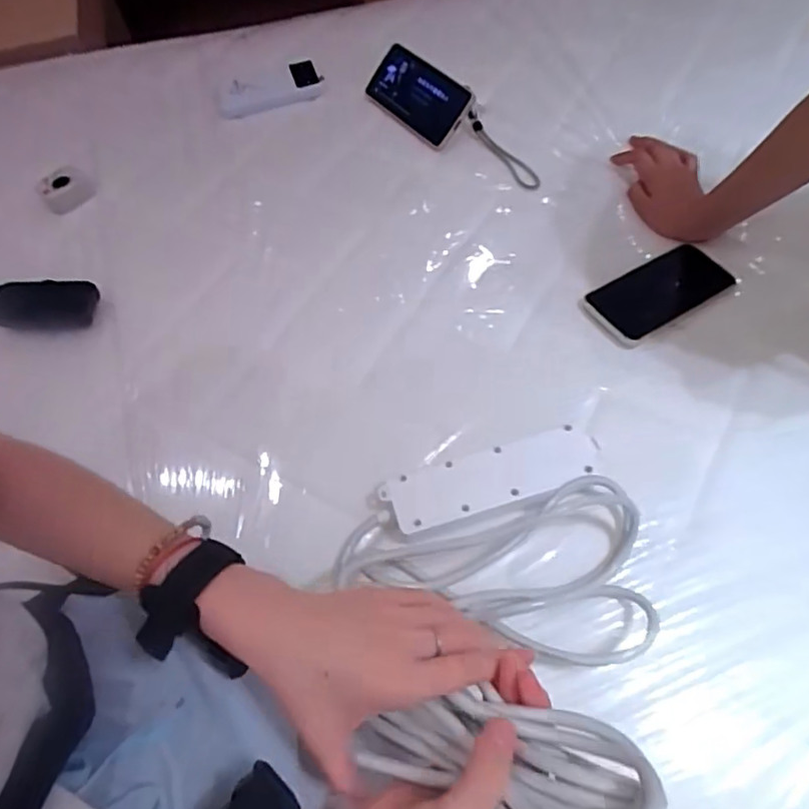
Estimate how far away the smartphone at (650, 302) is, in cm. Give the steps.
Edge pixels: (600, 325), (715, 261)
Physical size across the line of sight ~ 13.6 cm
Size in the image = sqrt((715 - 600)**2 + (325 - 261)**2) = 132 px
Focal length ~ 580 px
Distance = focal length * physical size / size in the image = 580 * 13.6 / 132 = 59.8 cm
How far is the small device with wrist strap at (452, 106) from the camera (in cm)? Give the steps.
Edge pixels: (373, 73), (540, 181)
Physical size across the line of sight ~ 26.0 cm
Size in the image = sqrt((540 - 373)**2 + (181 - 73)**2) = 199 px
Distance = focal length * physical size / size in the image = 580 * 26.0 / 199 = 75.8 cm
